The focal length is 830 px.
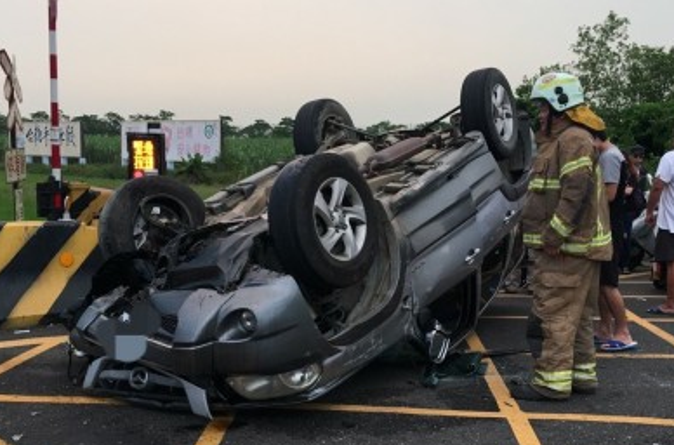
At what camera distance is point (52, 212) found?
7721mm

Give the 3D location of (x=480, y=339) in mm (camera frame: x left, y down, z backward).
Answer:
(-1122, 917, -6448)

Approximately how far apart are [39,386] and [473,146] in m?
3.28

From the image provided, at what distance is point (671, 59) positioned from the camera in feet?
96.1

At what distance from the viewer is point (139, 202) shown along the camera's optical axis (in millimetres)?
5460

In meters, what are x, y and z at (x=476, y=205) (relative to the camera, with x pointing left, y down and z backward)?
(-0.95, -0.11, -5.66)

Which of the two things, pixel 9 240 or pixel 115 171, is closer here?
pixel 9 240

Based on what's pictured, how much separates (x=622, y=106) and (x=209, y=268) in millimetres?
26515

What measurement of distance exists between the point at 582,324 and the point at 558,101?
1.35 m

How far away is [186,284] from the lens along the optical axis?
4617 millimetres

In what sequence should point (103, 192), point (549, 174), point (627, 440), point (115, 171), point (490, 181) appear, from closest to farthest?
point (627, 440) < point (549, 174) < point (490, 181) < point (103, 192) < point (115, 171)

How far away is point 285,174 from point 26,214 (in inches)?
502

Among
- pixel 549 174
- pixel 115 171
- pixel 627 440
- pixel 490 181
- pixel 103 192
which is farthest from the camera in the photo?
pixel 115 171

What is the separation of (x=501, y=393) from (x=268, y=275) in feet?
5.31

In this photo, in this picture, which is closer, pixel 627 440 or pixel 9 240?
pixel 627 440

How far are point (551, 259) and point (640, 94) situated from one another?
26.4 metres

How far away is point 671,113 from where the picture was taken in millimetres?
22712

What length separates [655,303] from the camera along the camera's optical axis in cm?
805

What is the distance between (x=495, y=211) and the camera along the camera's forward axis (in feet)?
19.2

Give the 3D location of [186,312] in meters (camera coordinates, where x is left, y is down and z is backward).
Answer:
(0.77, 0.46, -4.30)

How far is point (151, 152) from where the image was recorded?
8304 millimetres

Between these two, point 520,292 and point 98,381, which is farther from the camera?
point 520,292

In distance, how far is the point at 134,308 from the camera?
4.51 m
